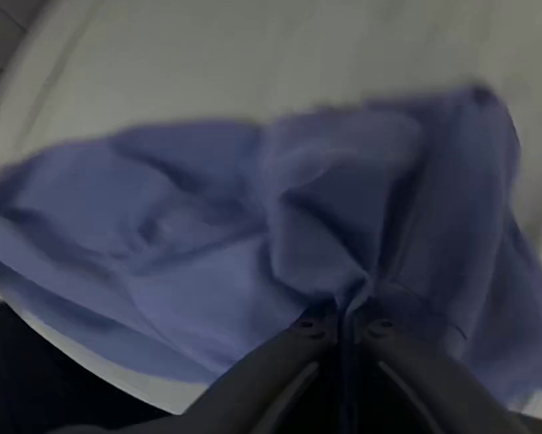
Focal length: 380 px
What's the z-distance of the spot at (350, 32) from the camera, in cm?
22.3 cm

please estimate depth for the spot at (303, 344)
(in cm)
9.1 cm

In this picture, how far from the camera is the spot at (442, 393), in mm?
65 mm

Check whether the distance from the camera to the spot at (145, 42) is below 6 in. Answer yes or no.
No

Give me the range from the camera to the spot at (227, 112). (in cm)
25.5 cm

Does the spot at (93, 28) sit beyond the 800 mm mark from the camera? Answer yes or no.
No

